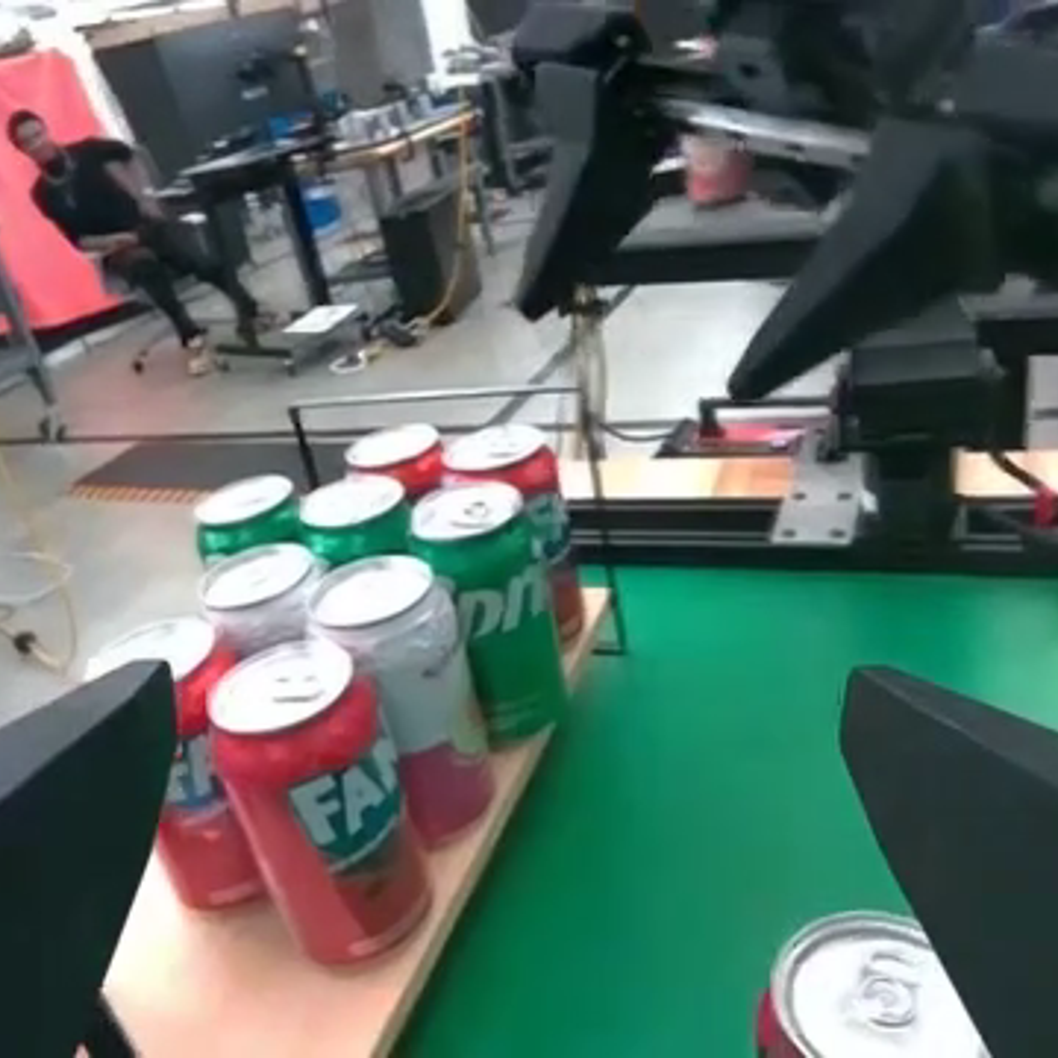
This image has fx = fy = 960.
If this image were rotated 180 degrees, on which side of the green aluminium drink can at x=471, y=533 would the red can at x=304, y=739 be, left or right? right
Should a centred tool travel towards or away from the left side of the frame to grab the red can at x=304, y=739? towards
After applying np.flipud to the image, which would appear higher, the green aluminium drink can at x=471, y=533 or the red can at x=304, y=739? the red can
In a y-up frame laid over the photo, is the y component of the offset vector from the green Sprite can at x=245, y=515 toward the red can at x=304, y=739 positive or negative? negative
If this photo were flipped horizontally, which side of the green aluminium drink can at x=471, y=533 would the green Sprite can at x=245, y=515 appear on, right or left? right
A hand reaching in from which edge of the photo is less likely to knock the green Sprite can at x=245, y=515, right or left? right
